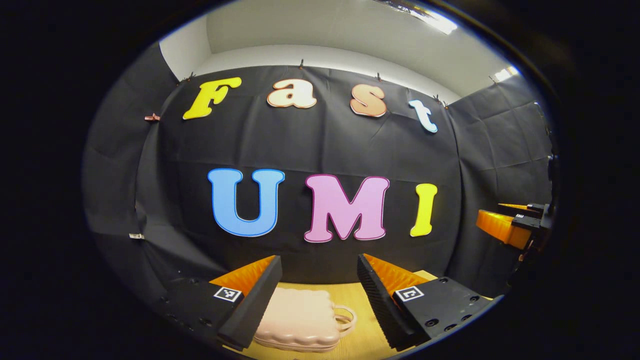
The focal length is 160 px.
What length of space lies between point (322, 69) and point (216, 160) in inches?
34.60

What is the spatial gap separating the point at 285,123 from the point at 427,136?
2.680 feet

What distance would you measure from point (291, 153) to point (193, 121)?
588 millimetres

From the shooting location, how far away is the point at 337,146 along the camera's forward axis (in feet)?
2.182

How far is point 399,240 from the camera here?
2.151ft

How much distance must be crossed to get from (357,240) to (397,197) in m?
0.285

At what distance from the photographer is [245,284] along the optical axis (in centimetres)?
8.2

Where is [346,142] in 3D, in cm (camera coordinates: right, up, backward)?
(12.2, 20.1, -67.3)

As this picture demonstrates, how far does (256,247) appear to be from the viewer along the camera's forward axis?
1.968 feet

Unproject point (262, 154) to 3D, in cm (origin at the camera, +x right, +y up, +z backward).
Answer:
(-23.3, 13.5, -62.0)

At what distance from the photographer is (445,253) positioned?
658mm

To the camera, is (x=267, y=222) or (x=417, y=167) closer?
(x=267, y=222)

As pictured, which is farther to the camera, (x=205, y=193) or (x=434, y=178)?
(x=434, y=178)

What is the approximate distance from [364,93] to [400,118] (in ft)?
0.883

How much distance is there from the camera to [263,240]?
1.966 ft

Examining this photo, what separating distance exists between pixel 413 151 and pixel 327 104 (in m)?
0.520

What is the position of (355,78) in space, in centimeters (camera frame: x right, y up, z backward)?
(23.8, 78.0, -81.8)

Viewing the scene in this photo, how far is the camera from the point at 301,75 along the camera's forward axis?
0.745m

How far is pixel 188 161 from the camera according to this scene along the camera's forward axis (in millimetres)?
575

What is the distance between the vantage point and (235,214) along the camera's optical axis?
582 millimetres
